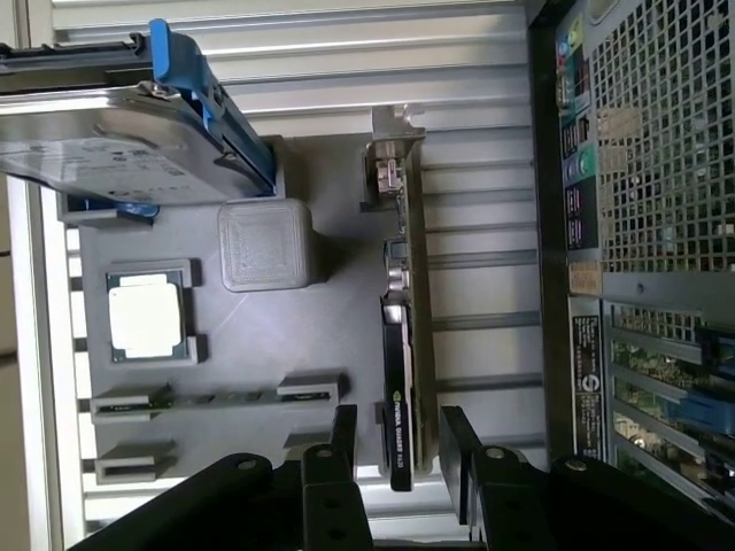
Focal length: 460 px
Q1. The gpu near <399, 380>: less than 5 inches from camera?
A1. No.

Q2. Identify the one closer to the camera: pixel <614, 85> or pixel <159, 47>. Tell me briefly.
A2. Looks like pixel <159, 47>.

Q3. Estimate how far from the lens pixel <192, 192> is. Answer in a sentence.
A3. The depth is 9.7 inches.

